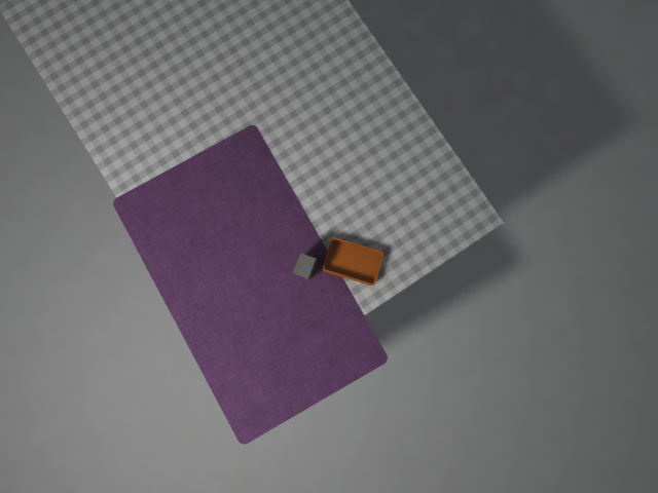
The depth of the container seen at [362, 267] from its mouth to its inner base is 0.021 metres.
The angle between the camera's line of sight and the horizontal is 84 degrees.
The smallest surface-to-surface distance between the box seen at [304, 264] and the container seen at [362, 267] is 0.016 metres.
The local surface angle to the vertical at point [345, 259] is 90 degrees.
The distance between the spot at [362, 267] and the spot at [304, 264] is 0.148 metres.
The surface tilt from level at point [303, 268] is 0 degrees.
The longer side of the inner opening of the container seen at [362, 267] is 0.110 metres.
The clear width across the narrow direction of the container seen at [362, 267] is 0.069 metres.
